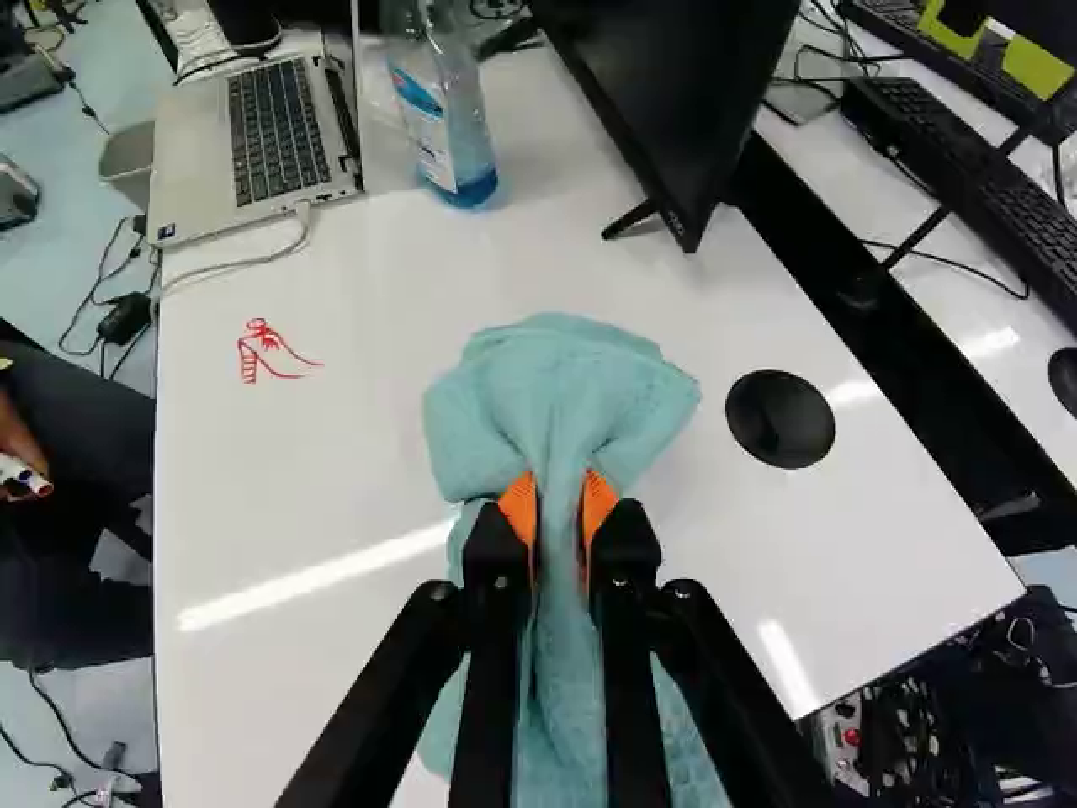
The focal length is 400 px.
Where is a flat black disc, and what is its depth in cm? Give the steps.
Pixel: (781, 419)
Edge pixels: (740, 379), (820, 460)
Size in pixels = sqrt((820 - 740)^2 + (460 - 379)^2) = 114 px
True size: about 9.0 cm
Depth = focal length * true size / size in pixels = 400 * 9.0 / 114 = 31.6 cm
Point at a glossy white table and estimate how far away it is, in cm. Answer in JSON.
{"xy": [339, 487], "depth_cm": 31.8}
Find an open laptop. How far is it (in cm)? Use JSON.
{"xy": [253, 143], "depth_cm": 46.4}
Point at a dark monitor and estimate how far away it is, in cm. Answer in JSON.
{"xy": [663, 83], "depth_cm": 31.4}
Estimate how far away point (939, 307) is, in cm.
37.6
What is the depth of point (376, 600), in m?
0.285
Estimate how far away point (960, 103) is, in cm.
49.6
